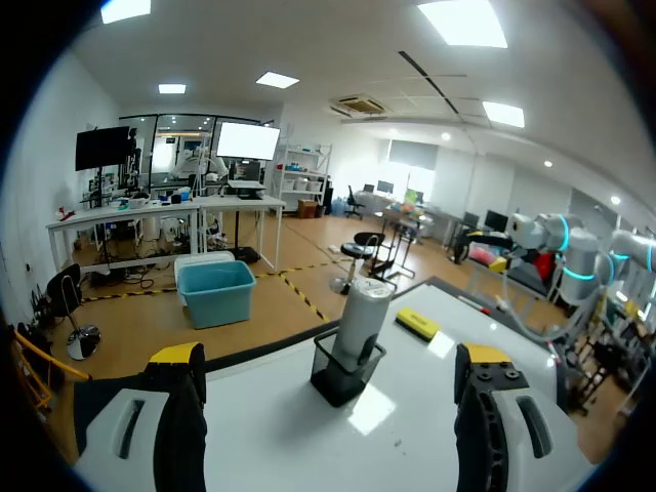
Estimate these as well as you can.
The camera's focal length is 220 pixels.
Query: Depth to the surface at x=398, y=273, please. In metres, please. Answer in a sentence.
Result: That's 2.84 m.
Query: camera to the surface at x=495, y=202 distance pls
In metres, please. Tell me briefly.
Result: Somewhere near 3.61 m.
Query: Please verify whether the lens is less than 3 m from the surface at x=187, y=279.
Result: yes
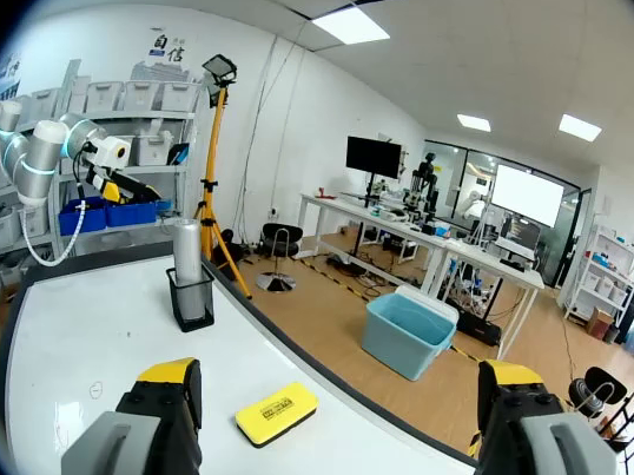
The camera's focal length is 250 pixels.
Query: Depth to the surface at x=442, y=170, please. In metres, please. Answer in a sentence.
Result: That's 5.16 m.
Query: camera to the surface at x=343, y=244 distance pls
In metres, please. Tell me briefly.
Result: Somewhere near 3.60 m.
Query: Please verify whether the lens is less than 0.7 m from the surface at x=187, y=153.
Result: no
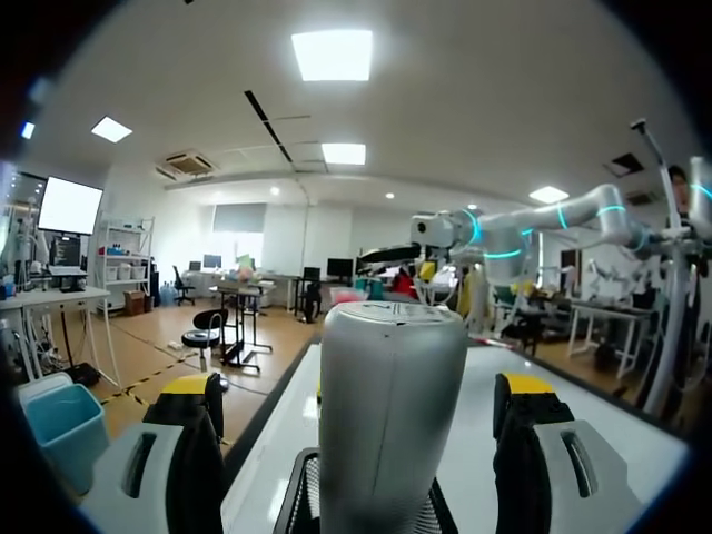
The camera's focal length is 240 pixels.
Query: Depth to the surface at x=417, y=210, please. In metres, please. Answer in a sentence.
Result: That's 5.17 m.
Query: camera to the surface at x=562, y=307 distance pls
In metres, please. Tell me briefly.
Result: Somewhere near 3.39 m.
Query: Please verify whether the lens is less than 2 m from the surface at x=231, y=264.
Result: no
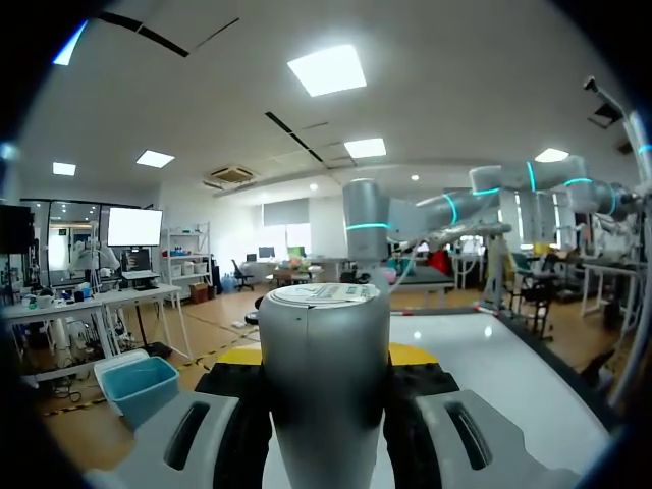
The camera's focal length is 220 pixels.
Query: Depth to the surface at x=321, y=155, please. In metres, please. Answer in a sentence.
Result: That's 3.48 m.
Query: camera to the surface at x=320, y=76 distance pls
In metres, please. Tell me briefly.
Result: Somewhere near 1.48 m.
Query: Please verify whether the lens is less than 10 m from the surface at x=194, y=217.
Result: yes
